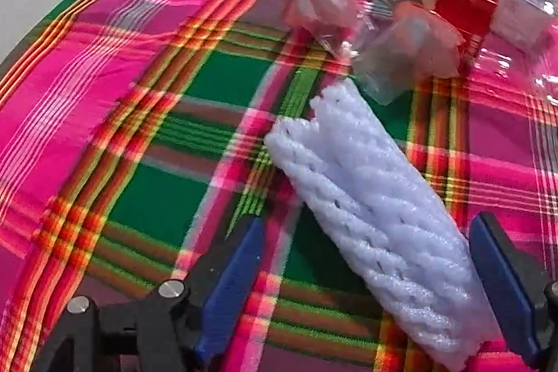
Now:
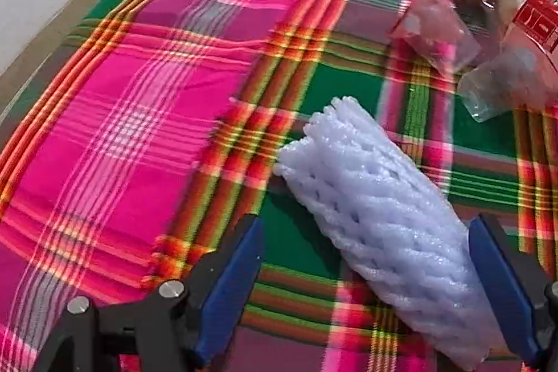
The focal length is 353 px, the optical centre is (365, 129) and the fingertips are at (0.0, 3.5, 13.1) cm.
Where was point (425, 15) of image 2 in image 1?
out of view
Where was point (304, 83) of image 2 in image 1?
[195, 69]
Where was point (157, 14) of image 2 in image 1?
[94, 14]
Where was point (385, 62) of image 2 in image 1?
[280, 47]
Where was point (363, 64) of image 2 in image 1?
[257, 50]
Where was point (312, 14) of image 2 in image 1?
[223, 7]
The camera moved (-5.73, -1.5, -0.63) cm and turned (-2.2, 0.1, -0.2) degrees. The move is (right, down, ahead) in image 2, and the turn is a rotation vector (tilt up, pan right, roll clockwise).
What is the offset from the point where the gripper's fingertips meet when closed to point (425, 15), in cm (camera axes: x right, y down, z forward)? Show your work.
In image 1: out of view, so can't triangulate
Depth ≈ 17.2 cm
Right of the camera ≈ 3.1 cm
Down from the camera ≈ -5.8 cm
Offset = (right, down, depth) − fingertips = (3.1, -5.8, 17.2) − (0.0, 3.5, 13.1) = (3.1, -9.3, 4.1) cm
Would the fingertips close on that exact spot? no
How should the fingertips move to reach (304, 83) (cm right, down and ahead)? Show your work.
In image 1: (195, 69)
Lens distortion: too large to triangulate
Depth ≈ 17.0 cm
Right of the camera = (x − centre x) × depth / focal length = (304 − 365) × 17.0 / 353 = -2.9 cm
Down from the camera = (y − centre y) × depth / focal length = (83 − 129) × 17.0 / 353 = -2.2 cm
Offset = (right, down, depth) − fingertips = (-2.9, -2.2, 17.0) − (0.0, 3.5, 13.1) = (-2.9, -5.7, 3.9) cm
Would the fingertips close on that exact spot? no
